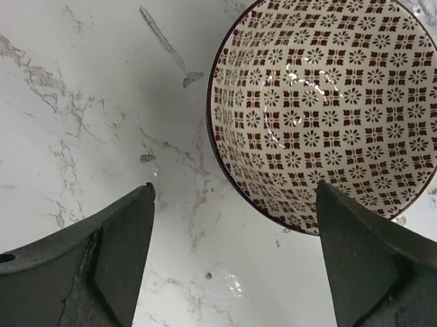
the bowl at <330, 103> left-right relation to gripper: right
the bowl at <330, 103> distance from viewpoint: 21.0cm
